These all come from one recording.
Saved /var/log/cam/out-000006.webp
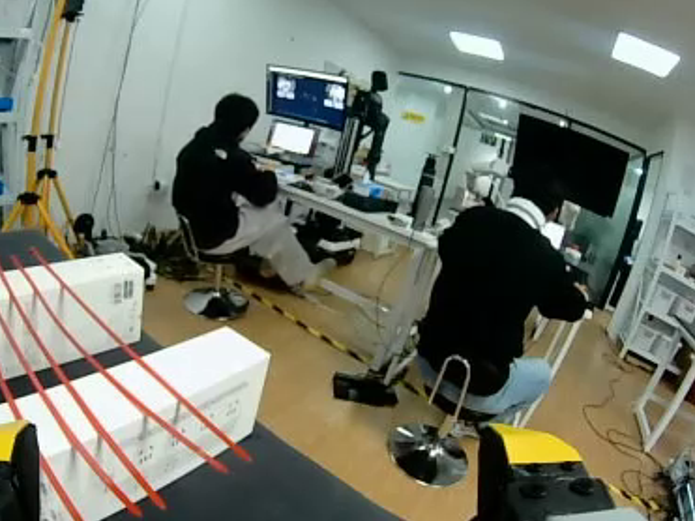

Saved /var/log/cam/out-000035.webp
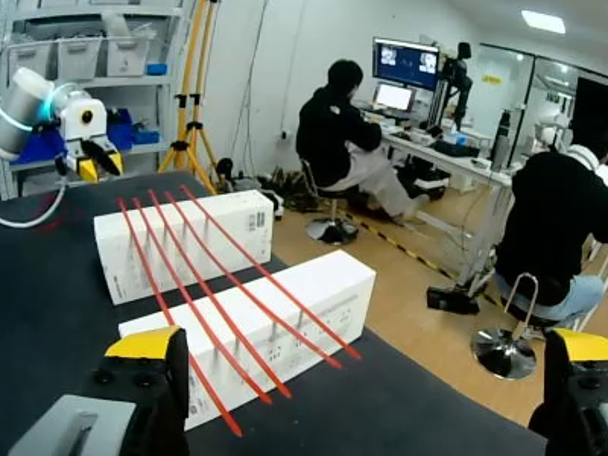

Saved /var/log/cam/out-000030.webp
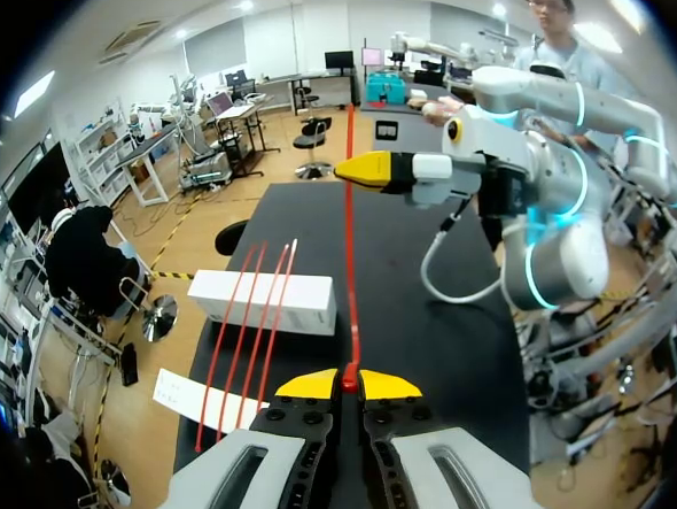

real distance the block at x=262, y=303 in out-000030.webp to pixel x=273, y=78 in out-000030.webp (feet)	17.3
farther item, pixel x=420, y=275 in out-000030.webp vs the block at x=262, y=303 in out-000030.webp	pixel x=420, y=275 in out-000030.webp
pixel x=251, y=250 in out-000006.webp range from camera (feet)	7.0
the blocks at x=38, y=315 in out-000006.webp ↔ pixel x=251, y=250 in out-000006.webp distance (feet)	6.0
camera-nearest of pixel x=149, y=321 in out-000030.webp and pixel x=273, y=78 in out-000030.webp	pixel x=149, y=321 in out-000030.webp
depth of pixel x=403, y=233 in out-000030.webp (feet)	2.0
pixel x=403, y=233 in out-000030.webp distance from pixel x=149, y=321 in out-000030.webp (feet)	5.7
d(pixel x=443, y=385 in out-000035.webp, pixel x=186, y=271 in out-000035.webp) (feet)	1.3
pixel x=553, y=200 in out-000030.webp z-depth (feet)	0.6
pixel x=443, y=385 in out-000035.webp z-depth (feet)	1.1
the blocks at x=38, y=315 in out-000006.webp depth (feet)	1.1
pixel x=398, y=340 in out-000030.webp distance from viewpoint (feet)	1.4
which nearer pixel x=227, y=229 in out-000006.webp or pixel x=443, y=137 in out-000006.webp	pixel x=227, y=229 in out-000006.webp
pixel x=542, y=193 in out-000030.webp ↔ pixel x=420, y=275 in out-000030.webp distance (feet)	1.2
